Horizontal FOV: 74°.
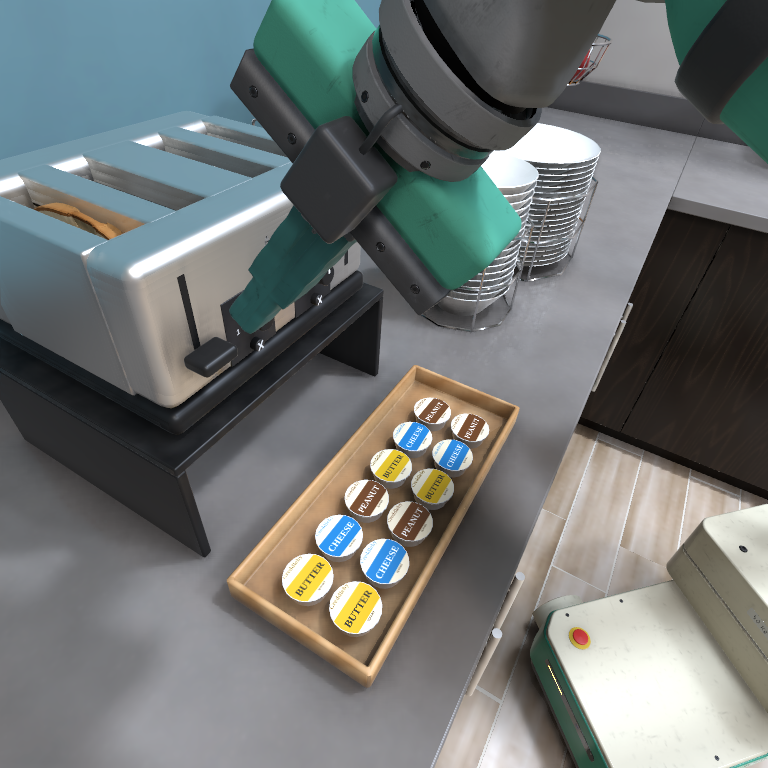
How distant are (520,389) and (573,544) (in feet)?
3.479

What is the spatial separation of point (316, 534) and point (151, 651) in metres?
0.166

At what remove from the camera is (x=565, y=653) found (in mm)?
1113

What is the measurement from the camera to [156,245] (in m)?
0.345

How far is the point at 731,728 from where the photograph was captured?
1024mm

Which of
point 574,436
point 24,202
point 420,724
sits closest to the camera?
point 420,724

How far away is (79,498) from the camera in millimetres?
537

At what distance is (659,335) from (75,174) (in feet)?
5.043

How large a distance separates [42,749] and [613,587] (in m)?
1.455

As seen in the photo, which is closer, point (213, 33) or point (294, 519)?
point (294, 519)

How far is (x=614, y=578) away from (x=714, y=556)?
41.5 cm

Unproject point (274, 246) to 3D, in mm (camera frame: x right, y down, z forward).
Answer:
(-59, -74, 275)

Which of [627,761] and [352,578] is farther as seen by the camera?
[627,761]

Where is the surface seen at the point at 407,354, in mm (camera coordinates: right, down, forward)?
(34, -43, 749)

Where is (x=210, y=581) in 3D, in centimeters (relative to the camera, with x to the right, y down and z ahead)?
(-16.2, 18.5, 47.8)

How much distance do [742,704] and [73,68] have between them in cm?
159.5

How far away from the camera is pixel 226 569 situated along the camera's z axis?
48.8cm

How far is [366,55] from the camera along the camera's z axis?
184 millimetres

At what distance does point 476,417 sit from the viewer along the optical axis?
62.6 centimetres

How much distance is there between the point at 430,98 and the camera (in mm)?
169

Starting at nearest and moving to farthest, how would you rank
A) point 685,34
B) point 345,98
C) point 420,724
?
point 685,34
point 345,98
point 420,724

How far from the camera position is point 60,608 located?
1.484 feet

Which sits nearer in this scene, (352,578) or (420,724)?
(420,724)
